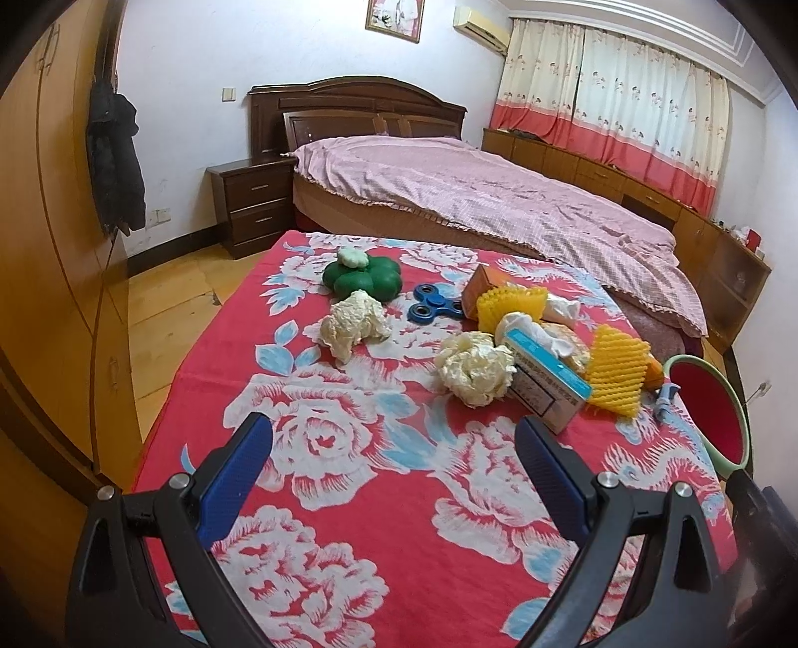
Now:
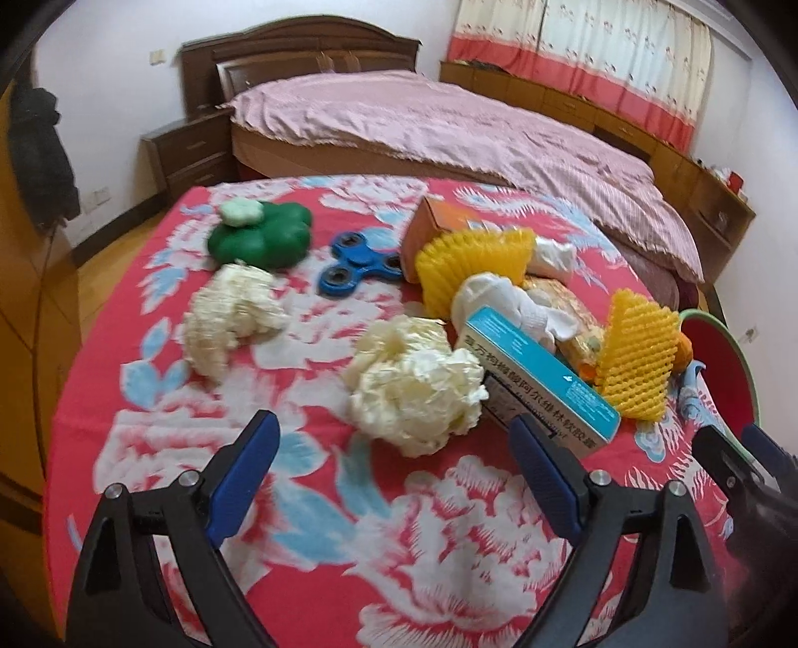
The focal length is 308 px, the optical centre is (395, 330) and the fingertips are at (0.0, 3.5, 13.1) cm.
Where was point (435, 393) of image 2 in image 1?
[489, 363]
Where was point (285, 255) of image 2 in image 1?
[386, 293]
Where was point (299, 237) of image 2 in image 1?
[396, 281]
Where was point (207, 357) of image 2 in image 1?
[344, 344]
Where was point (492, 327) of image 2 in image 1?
[519, 338]
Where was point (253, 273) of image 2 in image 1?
[372, 298]
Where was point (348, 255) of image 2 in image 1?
[427, 298]
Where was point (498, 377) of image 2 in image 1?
[522, 367]
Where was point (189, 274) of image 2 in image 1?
[306, 294]
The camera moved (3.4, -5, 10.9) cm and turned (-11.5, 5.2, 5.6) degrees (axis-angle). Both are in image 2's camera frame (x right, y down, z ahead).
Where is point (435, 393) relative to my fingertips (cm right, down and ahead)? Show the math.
Same point in image 1: (489, 363)
Lens distortion: small
Without the rotation = (489, 363) rotated by (11.5, -5.2, -5.6) degrees = (459, 293)
Parallax in y = 293 − 393 = -100 px
Pixels from centre = 293 − 330 = -37 px
Depth = (focal length × move down − pixels from centre × move ahead) / parallax = (308 × (-5) − (-37) × 10.9) / (-100) = (-1540 − (-403.3)) / (-100) = -1136.7 / (-100) = 11.4 cm
Right of the camera = (x − centre x) × depth / focal length = (435 − 395) × 11.4 / 308 = 1.5 cm
Down from the camera = (y − centre y) × depth / focal length = (393 − 330) × 11.4 / 308 = 2.3 cm
Offset = (right, down, depth) − fingertips = (1.5, 2.3, 11.4) − (0.0, 3.5, 13.1) = (1.5, -1.2, -1.7) cm
Is that point where the fingertips would close? maybe
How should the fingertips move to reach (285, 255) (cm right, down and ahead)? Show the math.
Same point in image 1: (386, 293)
Lens distortion: too large to triangulate
Estimated depth ≈ 21.6 cm
Right of the camera ≈ -8.3 cm
Down from the camera ≈ -5.6 cm
Offset = (right, down, depth) − fingertips = (-8.3, -5.6, 21.6) − (0.0, 3.5, 13.1) = (-8.3, -9.1, 8.5) cm
Is that point where the fingertips would close? no
